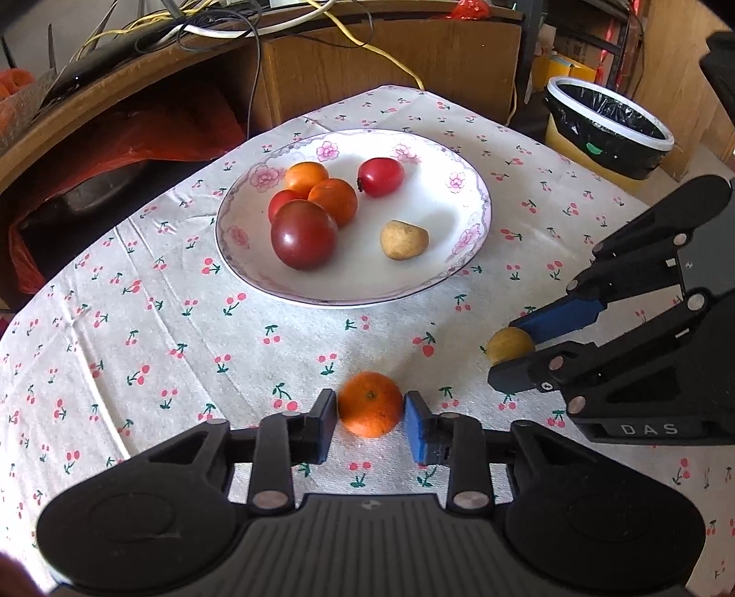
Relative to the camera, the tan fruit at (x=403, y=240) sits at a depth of 195mm.
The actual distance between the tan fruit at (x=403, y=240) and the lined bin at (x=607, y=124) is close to 446mm.
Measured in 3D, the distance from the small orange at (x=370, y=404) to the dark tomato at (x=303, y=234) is 100mm.
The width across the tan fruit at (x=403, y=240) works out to 29mm.
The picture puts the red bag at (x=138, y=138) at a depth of 278mm.
